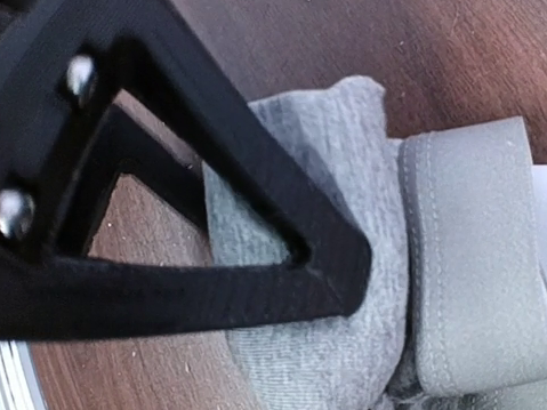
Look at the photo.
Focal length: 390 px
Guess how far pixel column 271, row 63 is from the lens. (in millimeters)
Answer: 137mm.
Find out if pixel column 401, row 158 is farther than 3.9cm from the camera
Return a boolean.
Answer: True
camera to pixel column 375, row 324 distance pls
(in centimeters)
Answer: 7.0cm.
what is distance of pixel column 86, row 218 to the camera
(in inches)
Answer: 3.6in.
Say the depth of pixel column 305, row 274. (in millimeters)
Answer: 67mm.
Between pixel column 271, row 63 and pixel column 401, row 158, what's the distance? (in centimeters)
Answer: 7.4cm.
